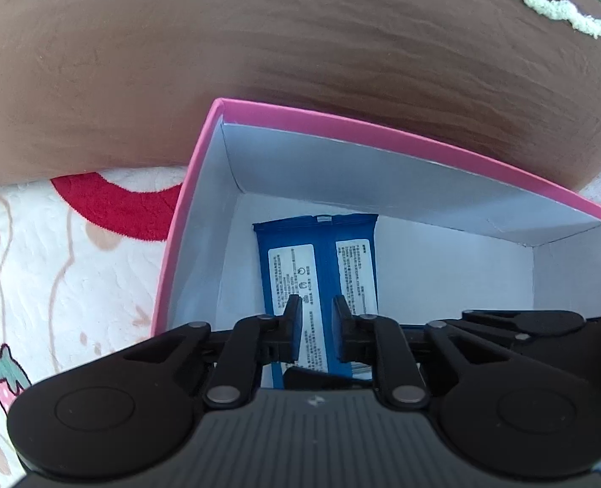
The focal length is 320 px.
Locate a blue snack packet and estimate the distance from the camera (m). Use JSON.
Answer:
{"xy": [320, 256], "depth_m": 0.205}

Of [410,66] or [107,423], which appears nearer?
[107,423]

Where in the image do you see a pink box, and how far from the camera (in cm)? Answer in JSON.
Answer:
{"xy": [354, 131], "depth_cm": 13.6}

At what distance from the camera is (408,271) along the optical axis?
229 millimetres

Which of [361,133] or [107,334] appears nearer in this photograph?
[361,133]

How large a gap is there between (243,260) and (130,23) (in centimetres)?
16.6

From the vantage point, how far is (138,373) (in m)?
0.06

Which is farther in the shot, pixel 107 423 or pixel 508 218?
pixel 508 218

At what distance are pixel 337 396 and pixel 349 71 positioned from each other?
0.449ft

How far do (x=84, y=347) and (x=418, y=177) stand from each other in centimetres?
26.0

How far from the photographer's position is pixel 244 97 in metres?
0.15

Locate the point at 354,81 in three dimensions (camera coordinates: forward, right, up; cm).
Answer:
(13.8, 2.6, 7.9)

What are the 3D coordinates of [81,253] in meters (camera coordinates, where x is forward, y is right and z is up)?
(0.203, -0.171, -0.009)

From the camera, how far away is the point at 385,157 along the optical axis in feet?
0.49

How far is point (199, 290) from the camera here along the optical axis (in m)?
0.16

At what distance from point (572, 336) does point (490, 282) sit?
0.429 feet

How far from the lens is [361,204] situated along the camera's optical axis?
0.22 meters

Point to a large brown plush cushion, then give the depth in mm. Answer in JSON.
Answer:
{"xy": [269, 53], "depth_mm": 129}

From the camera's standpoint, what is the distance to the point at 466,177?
0.499 ft

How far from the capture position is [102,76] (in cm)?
13.1
